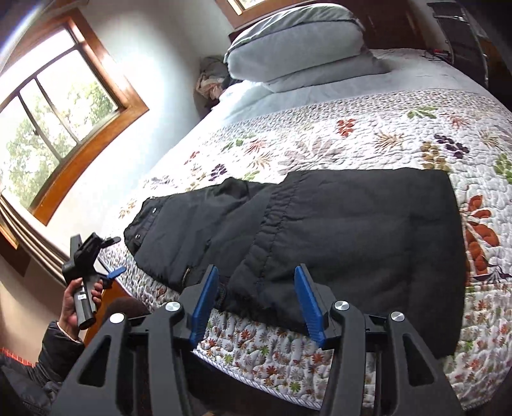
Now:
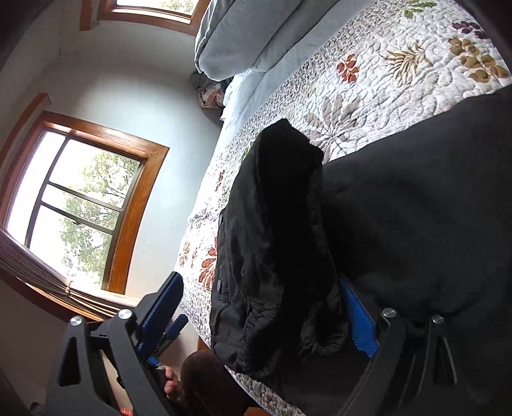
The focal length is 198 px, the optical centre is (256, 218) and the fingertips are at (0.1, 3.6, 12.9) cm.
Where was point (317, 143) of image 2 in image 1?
[301, 162]
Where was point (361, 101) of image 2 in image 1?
[345, 150]
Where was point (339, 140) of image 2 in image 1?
[319, 166]
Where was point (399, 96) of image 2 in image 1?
[371, 158]
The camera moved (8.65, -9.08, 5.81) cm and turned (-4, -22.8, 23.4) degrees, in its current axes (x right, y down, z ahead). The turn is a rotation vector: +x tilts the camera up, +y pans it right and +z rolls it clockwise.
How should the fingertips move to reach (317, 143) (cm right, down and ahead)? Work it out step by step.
Same point in image 1: (301, 162)
Lens distortion: too large to triangulate
Depth by eye ≈ 28.6 cm
Right of the camera ≈ 9.8 cm
Down from the camera ≈ -11.9 cm
From the fingertips = (right, down, depth) − fingertips = (9.8, -11.9, 28.6) − (0.1, 3.6, 12.9) = (9.7, -15.5, 15.7) cm
If I closed now, would that point be between the fingertips? no
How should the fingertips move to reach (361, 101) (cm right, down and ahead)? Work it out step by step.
Same point in image 1: (345, 150)
Lens distortion: too large to triangulate
Depth by eye ≈ 21.0 cm
Right of the camera ≈ 14.6 cm
Down from the camera ≈ -16.3 cm
From the fingertips = (right, down, depth) − fingertips = (14.6, -16.3, 21.0) − (0.1, 3.6, 12.9) = (14.5, -19.9, 8.1) cm
If I closed now, would that point be between the fingertips? no
